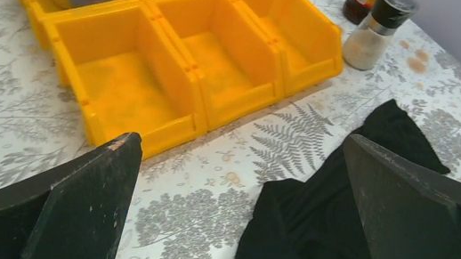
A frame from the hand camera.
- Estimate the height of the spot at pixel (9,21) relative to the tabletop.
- 0.0 inches
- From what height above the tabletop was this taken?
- 14.6 inches
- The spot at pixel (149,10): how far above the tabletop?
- 3.1 inches
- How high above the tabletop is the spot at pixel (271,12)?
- 0.6 inches
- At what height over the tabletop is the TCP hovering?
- 9.7 inches
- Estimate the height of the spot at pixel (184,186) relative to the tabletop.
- 0.0 inches
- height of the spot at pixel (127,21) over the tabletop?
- 2.4 inches
